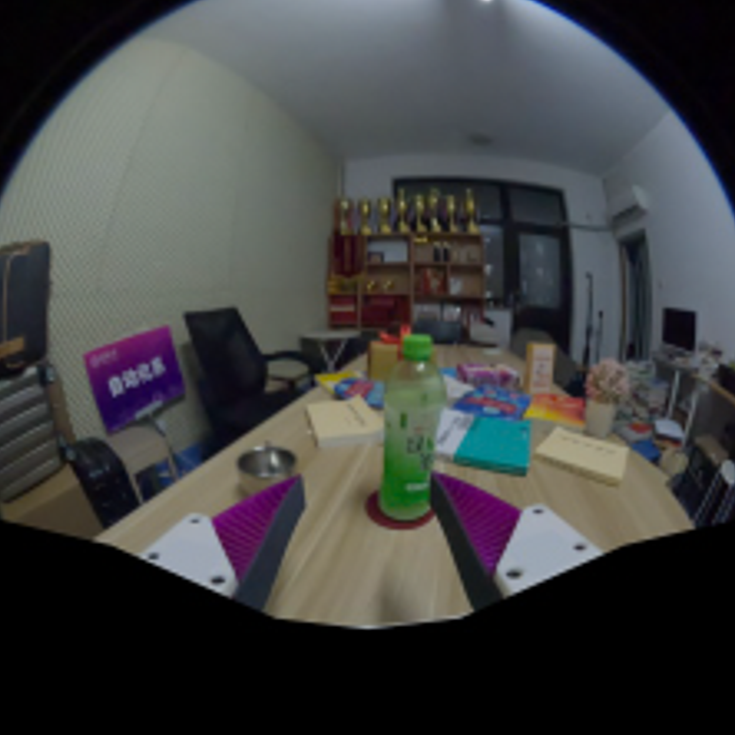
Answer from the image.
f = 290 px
Determine whether the purple sign at (134, 372) is positioned farther from the camera than the small silver metal bowl at (266, 465). yes
Could you estimate how far the green cap at (418, 345) is from the camera? 0.27 m
Tell me by how much the black office chair at (230, 355) is farther from the camera than the round red coaster at (395, 524). 1.15 m
Measure how far the green cap at (418, 345) and the round red coaster at (395, 524) are from each other. 0.21 m
Which of these two is further from the camera: the spot at (415, 187), the long light wooden table at (362, 567)? the spot at (415, 187)
what is distance of the spot at (223, 293) to the camera 1.76 m
In this picture, how far from the camera is the spot at (256, 289)? 2.11 m
Need the farther of the spot at (475, 249) and the spot at (524, 448) from the camera. the spot at (475, 249)
